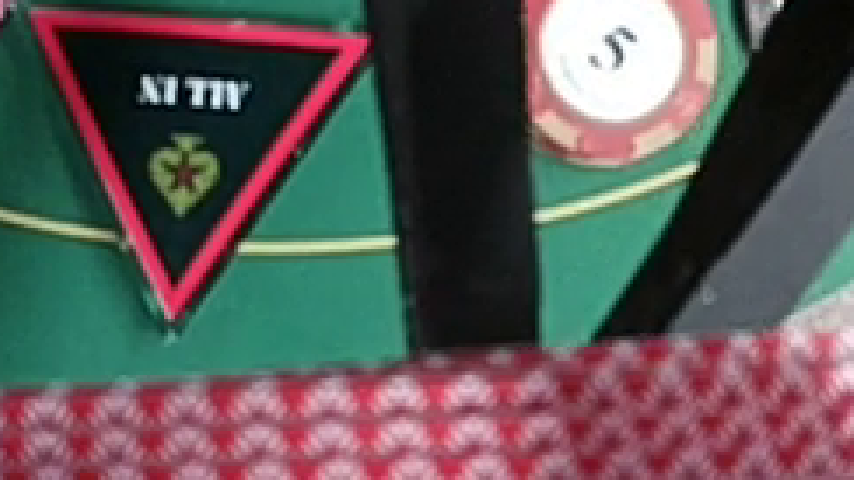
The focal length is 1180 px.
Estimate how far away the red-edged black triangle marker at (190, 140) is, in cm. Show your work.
Physical size: about 5.5 cm
Edge pixels: (177, 327), (200, 20)
Size in the image = sqrt((200 - 177)^2 + (327 - 20)^2) = 308 px
Distance from the camera = focal length * physical size / size in the image = 1180 * 5.5 / 308 = 21.1 cm
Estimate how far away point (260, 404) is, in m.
0.06
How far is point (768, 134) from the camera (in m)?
0.10
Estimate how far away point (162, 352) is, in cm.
21.7
